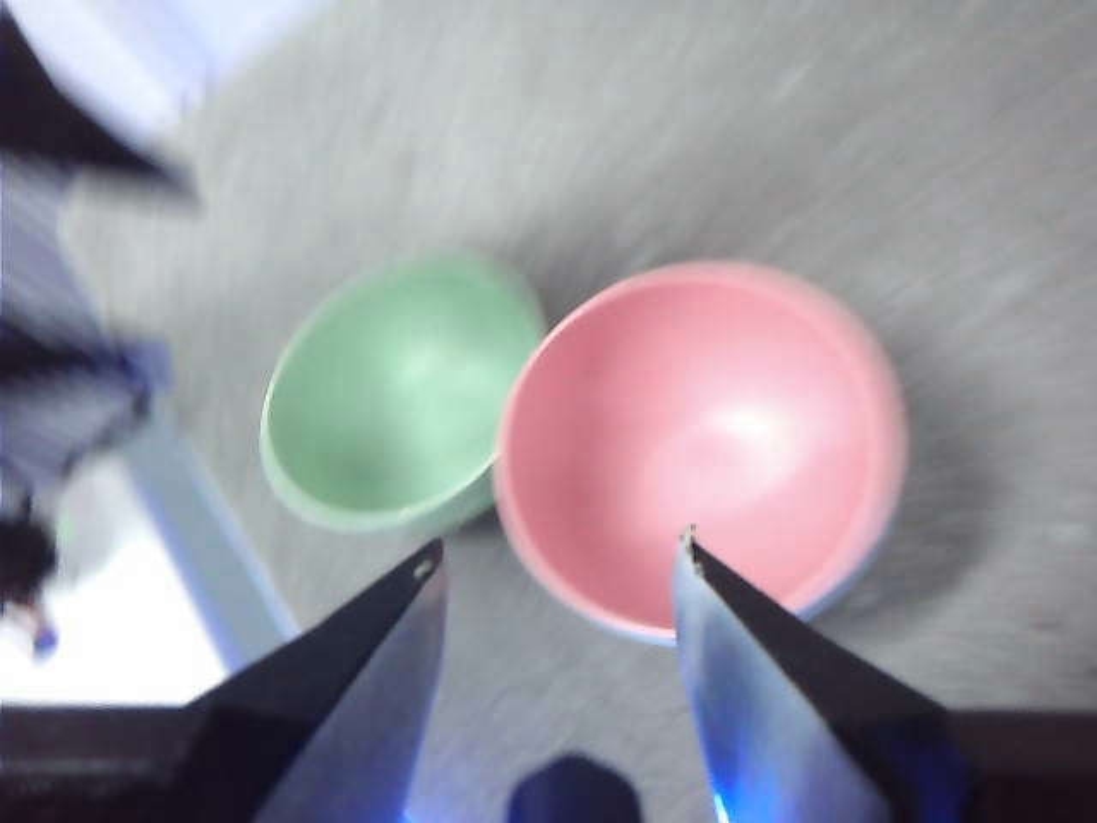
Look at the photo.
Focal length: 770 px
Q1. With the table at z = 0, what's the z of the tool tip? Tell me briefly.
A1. The tips are 0.236 m up.

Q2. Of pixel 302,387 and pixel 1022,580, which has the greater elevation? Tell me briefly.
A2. It's pixel 302,387.

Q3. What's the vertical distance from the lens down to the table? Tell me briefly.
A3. The camera is at 0.359 m.

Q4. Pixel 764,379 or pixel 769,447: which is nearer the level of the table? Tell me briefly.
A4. It's pixel 769,447.

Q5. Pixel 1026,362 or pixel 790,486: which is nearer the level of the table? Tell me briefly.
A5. It's pixel 1026,362.

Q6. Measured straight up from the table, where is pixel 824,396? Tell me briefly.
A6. Its height is 0.058 m.

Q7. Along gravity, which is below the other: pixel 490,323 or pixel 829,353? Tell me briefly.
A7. Pixel 490,323 is lower.

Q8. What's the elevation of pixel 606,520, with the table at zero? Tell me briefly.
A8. Its height is 0.033 m.

